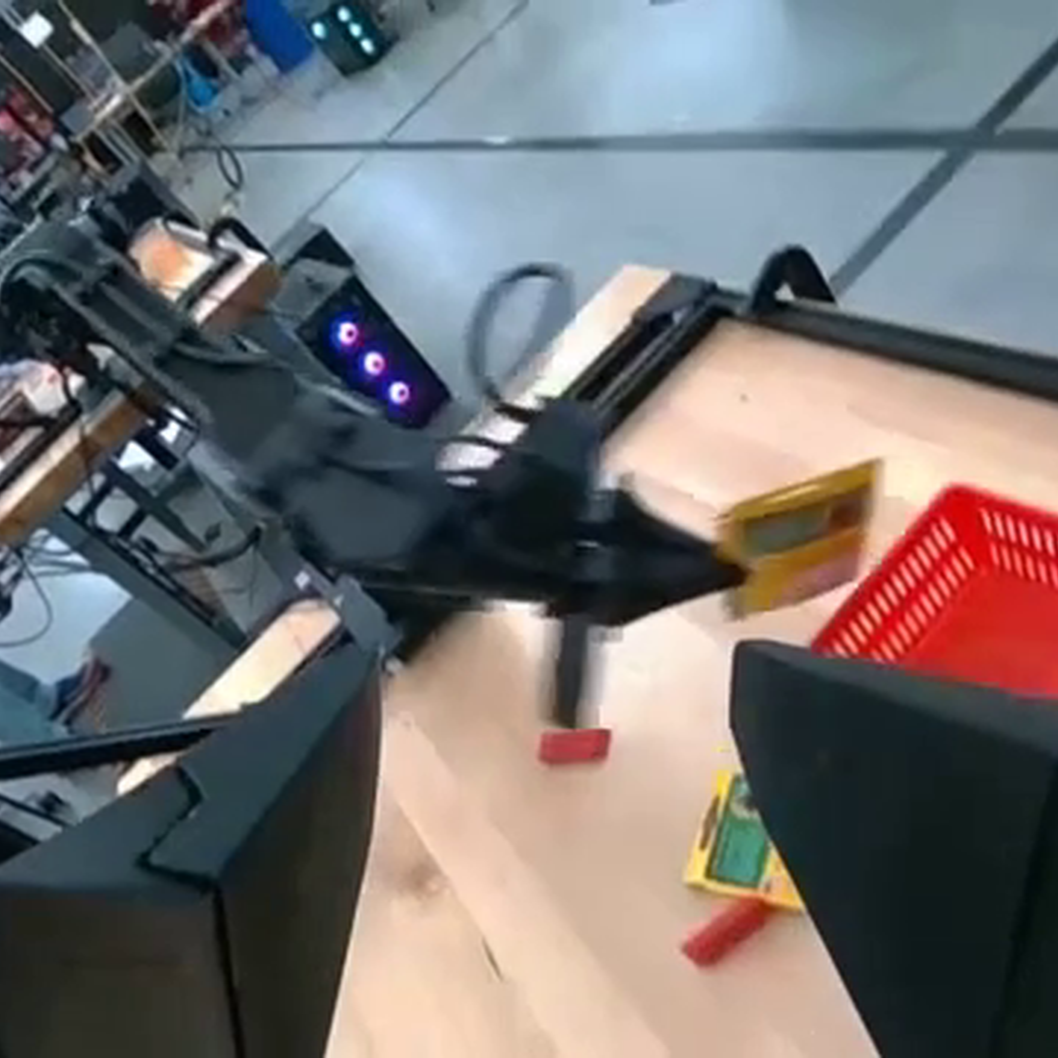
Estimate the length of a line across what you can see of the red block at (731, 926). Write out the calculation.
Actual size ≈ 4.5 cm
Opposite edges: (692, 959), (760, 903)
Size in the image = √((760 - 692)² + (959 - 903)²) = 88 px
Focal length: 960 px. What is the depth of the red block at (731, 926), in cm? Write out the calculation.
Distance from the camera = focal length · actual size / size in the image = 960 · 4.5 / 88 = 49.1 cm
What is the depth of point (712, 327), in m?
0.841
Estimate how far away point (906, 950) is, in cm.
7.4
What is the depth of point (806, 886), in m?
0.090
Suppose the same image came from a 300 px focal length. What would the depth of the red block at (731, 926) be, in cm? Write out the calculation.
Distance from the camera = focal length · actual size / size in the image = 300 · 4.5 / 88 = 15.3 cm
